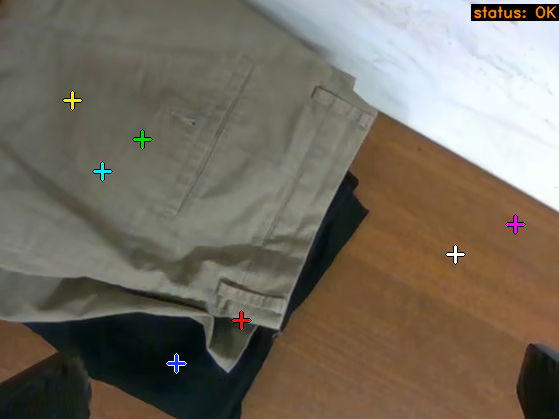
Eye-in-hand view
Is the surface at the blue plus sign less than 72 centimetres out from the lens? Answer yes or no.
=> yes
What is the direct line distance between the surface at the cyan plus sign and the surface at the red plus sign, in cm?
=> 14.8 centimetres
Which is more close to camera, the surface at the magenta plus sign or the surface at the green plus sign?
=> the surface at the green plus sign
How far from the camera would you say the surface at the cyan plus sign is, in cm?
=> 33.1 centimetres
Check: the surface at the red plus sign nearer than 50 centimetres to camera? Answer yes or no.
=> yes
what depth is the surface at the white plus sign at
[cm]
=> 44.1 centimetres
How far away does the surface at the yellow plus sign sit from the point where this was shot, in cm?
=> 33.7 centimetres
